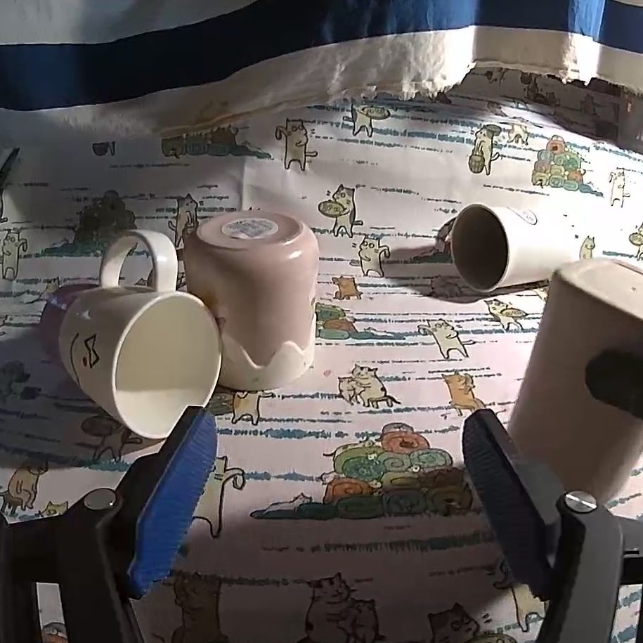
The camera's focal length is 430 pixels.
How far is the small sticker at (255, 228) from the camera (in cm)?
26.1
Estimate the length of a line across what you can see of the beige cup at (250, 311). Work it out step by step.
Real span ≈ 11.5 cm
Opposite edges: (250, 210), (250, 390)
Span in pixels = 390 - 210 = 180 px
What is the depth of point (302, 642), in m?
0.134
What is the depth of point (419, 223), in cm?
44.5
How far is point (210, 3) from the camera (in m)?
0.300
